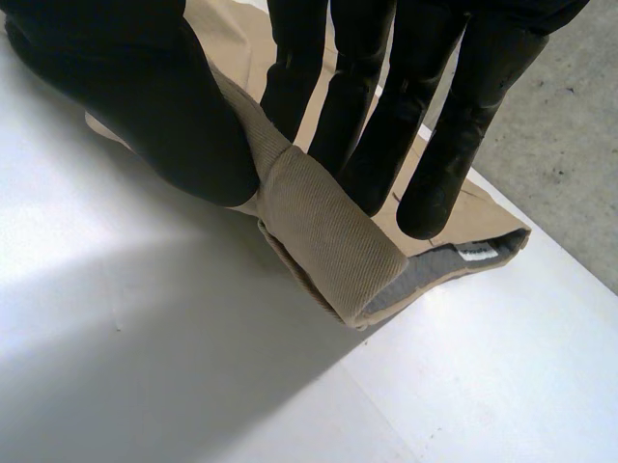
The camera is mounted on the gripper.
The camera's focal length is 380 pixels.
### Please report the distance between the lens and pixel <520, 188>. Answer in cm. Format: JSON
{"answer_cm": 59.9}

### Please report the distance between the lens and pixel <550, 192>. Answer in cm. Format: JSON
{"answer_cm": 57.6}

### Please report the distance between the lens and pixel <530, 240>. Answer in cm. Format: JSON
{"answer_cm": 51.2}

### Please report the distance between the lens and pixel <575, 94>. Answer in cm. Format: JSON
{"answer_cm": 53.6}

